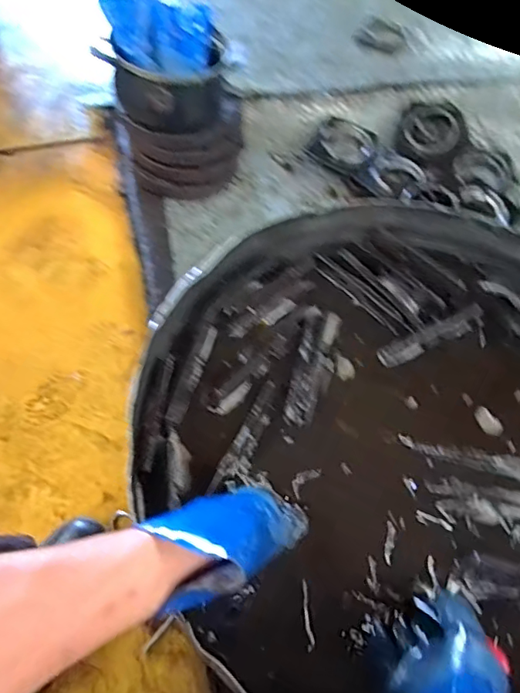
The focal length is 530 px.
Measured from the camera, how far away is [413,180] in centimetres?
118.9

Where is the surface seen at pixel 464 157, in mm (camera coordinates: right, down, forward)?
(476, -440, 1234)

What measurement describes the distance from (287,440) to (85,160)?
3.222ft

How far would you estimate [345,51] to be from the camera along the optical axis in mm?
1525

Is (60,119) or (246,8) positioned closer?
(60,119)

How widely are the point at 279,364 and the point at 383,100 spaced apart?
987 millimetres

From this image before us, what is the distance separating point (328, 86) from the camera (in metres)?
1.42

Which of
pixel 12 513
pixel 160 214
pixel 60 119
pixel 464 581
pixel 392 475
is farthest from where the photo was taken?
pixel 60 119

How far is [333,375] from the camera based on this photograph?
0.61m

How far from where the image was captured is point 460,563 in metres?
0.50

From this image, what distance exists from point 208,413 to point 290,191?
781 mm

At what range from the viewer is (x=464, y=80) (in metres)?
1.45

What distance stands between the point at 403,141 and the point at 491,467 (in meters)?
0.94

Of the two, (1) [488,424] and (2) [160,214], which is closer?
(1) [488,424]

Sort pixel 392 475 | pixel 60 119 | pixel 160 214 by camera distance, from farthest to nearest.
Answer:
pixel 60 119, pixel 160 214, pixel 392 475

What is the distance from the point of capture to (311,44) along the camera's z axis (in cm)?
150.8

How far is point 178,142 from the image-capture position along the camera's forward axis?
1.06 meters

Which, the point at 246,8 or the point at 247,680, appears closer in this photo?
the point at 247,680

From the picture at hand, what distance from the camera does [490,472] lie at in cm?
55.3

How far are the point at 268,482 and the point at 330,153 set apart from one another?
0.94 m

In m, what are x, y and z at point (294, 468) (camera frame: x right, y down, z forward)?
(0.036, 0.127, 0.554)

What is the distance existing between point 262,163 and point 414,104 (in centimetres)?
41.3

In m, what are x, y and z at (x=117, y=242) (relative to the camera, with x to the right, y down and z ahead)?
(-0.312, -0.228, 1.166)
